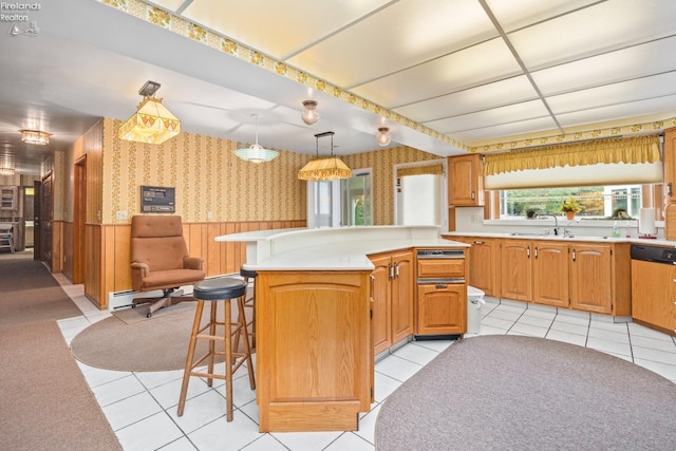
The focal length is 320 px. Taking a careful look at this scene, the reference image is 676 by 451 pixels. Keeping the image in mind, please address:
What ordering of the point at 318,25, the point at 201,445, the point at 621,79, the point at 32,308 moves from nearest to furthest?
the point at 201,445 → the point at 318,25 → the point at 621,79 → the point at 32,308

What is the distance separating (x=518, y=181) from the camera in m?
4.82

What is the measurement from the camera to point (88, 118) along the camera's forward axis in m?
4.16

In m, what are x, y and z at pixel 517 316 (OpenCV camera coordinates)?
(2.16, 1.10, 3.85)

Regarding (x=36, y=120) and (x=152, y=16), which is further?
(x=36, y=120)

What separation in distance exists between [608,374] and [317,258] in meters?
2.36

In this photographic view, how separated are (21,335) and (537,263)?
18.8 feet

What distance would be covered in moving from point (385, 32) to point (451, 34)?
438 millimetres

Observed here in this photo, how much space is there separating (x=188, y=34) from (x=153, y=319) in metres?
3.10

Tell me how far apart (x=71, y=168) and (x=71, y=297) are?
93.6 inches

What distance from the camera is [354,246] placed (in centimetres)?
288

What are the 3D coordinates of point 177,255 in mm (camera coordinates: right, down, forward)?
(-2257, 417, 4488)

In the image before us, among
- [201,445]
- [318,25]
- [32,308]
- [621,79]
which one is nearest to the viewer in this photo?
[201,445]

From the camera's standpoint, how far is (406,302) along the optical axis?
111 inches

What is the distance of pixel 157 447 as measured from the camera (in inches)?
63.8

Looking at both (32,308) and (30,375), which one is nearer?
(30,375)

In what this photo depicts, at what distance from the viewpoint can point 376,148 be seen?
6160 millimetres

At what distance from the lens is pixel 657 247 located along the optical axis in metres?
3.26

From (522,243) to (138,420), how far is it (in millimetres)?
4327

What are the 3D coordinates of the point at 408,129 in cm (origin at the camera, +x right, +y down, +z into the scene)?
(85, -116, 384)

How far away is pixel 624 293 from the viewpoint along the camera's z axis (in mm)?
3576

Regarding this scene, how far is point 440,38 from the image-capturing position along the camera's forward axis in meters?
2.13

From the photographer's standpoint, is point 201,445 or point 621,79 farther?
point 621,79
